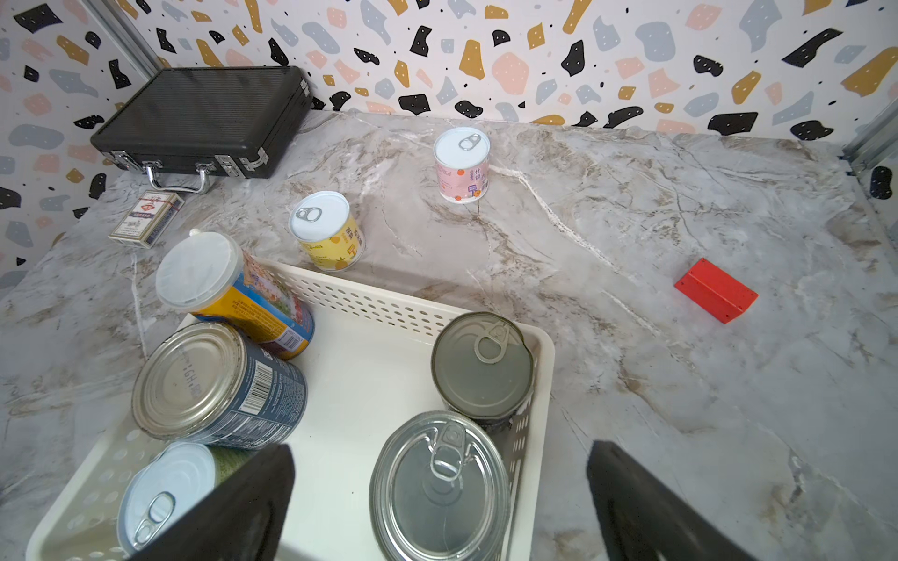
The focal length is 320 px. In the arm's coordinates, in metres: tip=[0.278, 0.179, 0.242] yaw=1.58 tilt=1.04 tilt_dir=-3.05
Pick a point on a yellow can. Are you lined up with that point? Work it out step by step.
Yellow can: pixel (330, 233)
Where the gripper would land if lowered straight down: (469, 479)
Error right in the picture ≈ -0.155 m
Error up in the picture ≈ 0.230 m
Picture right, in the arm's axes = (cos(yaw), sin(yaw)) = (cos(1.58), sin(1.58)) = (-0.009, 1.000)
Picture up, in the arm's axes = (-sin(yaw), cos(yaw)) = (-1.000, -0.009)
Move = error right × picture right + error up × picture up = -0.155 × (-0.009, 1.000) + 0.230 × (-1.000, -0.009) = (-0.229, -0.157) m
Goal = tip + move = (0.278, 0.179) + (-0.229, -0.157) = (0.049, 0.022) m
Length of the move = √((-0.229)² + (-0.157)²) = 0.278 m
Lined up (within 0.02 m)? 0.278 ≥ 0.02, so no
